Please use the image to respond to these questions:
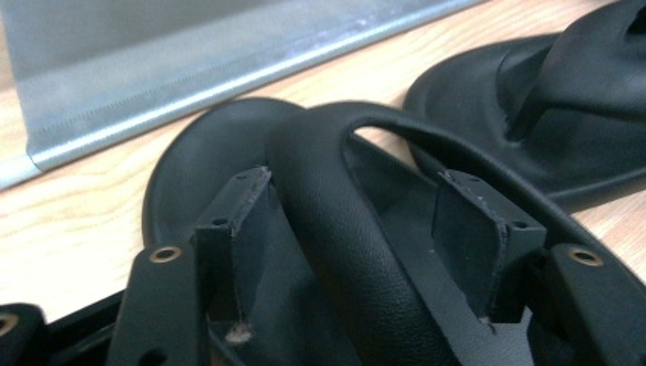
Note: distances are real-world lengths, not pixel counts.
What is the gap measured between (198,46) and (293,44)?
0.211 feet

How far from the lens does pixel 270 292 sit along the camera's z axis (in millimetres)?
127

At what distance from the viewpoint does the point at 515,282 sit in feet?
0.24

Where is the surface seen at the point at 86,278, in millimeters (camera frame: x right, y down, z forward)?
(-102, 42, 142)

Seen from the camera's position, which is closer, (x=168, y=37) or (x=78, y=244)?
(x=78, y=244)

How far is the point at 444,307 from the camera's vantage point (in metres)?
0.12

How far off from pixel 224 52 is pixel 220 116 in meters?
0.07

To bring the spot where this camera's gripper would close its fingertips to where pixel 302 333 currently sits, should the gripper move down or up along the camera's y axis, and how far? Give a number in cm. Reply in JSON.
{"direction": "down", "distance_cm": 4.7}

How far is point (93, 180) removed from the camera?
16.8 centimetres

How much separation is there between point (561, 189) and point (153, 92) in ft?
0.76

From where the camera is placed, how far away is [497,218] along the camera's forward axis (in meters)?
0.07

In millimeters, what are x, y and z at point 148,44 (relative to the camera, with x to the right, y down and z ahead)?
(-118, -94, 223)

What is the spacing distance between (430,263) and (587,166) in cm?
10.5

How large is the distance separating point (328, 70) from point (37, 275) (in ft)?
0.61

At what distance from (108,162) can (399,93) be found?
17.1cm

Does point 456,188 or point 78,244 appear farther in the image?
point 78,244

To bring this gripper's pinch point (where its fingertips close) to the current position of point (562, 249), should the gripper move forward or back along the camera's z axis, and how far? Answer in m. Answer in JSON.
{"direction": "back", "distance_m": 0.044}

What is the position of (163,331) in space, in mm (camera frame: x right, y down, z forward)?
(-24, 23, 51)

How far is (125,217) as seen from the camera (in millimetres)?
158

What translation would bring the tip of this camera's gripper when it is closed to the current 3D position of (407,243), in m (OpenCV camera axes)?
(0.028, 0.021, 0.038)

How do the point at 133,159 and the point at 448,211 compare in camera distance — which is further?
the point at 133,159

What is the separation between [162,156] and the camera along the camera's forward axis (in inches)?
6.39

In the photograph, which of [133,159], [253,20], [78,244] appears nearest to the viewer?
[78,244]

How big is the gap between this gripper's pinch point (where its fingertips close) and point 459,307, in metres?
0.06

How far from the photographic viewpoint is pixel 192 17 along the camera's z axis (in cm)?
24.1

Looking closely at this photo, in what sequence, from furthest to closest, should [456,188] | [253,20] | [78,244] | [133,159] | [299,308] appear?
[253,20], [133,159], [78,244], [299,308], [456,188]

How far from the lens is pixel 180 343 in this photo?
49 millimetres
